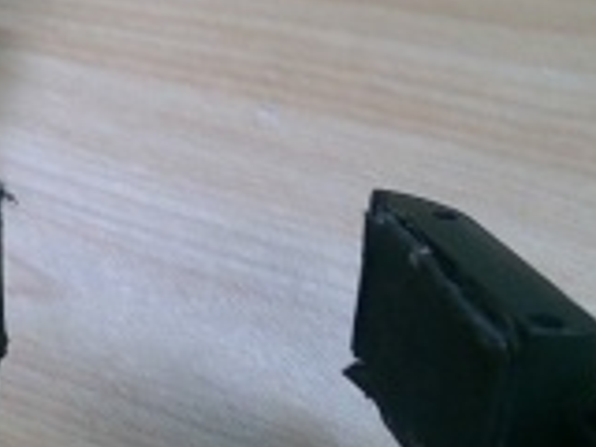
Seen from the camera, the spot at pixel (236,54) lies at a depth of 0.164 m.
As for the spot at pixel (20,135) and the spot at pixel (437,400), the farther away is the spot at pixel (20,135).
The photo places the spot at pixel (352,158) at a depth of 0.153 m.
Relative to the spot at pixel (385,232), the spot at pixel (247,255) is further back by 0.041 m.
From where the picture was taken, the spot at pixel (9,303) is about 0.130 m away.
